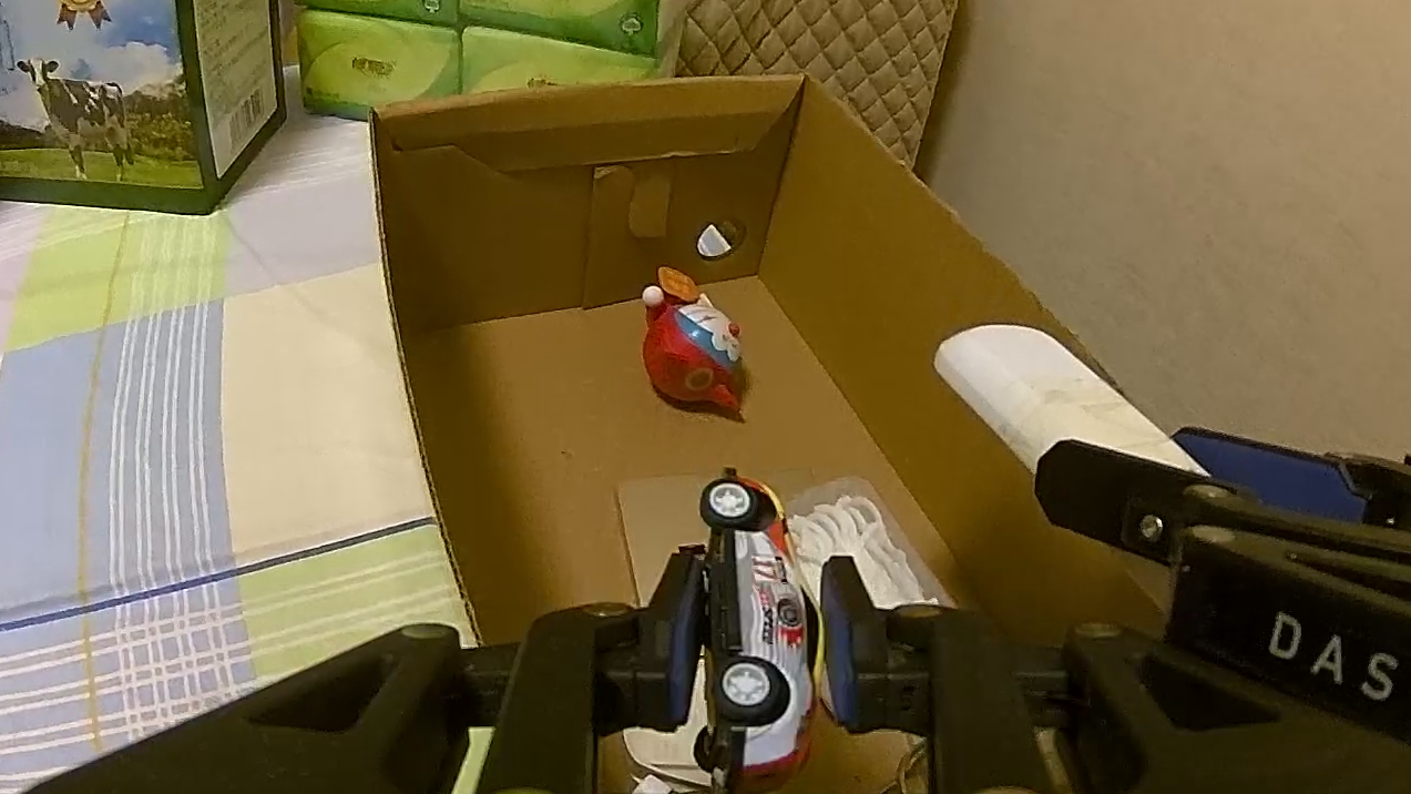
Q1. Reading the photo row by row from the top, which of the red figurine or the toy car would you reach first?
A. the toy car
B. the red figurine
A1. B.

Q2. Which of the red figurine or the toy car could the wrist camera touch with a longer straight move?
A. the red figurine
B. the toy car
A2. A.

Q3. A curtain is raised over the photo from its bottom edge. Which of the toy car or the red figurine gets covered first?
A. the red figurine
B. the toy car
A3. B.

